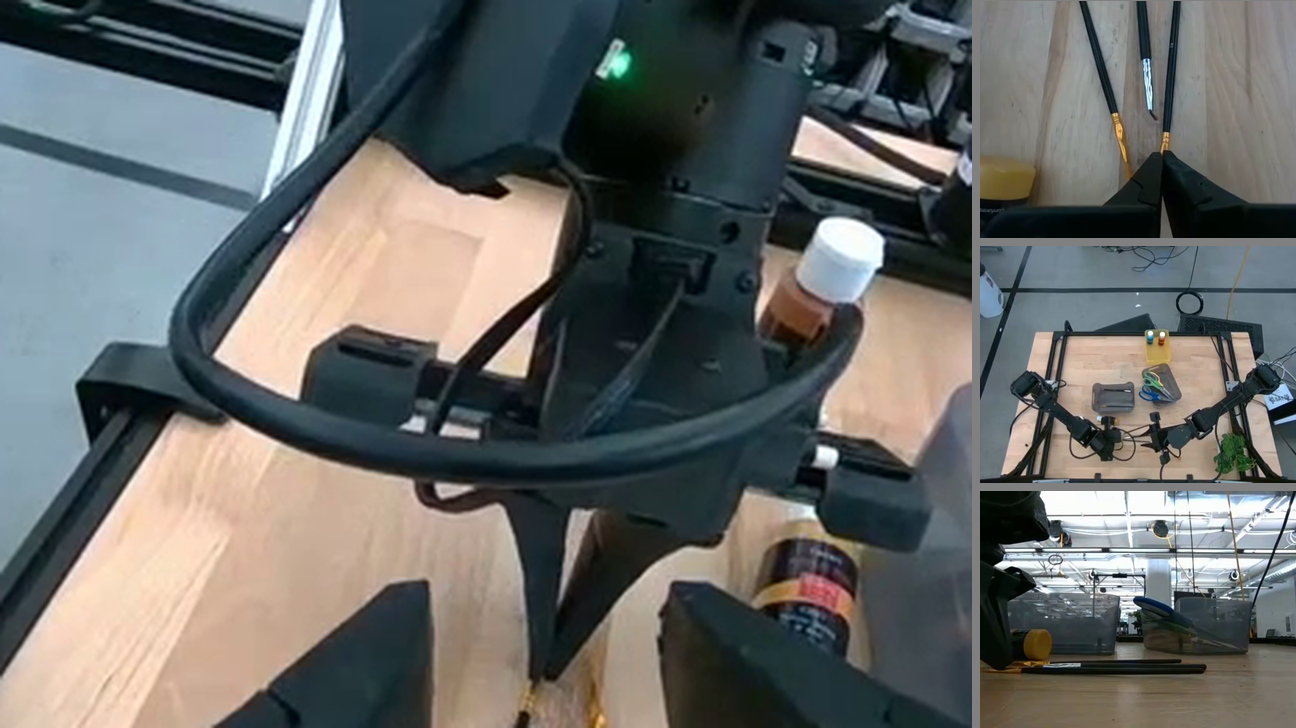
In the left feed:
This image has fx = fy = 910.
How far do I shift left or right to line up with the white cap at <839, 257>? Roughly is fine. Right: 13 cm.
If we only count the gripper's forward direction, how far is the white cap at <839, 257> from the fingertips? Roughly is fine. Around 24 cm.
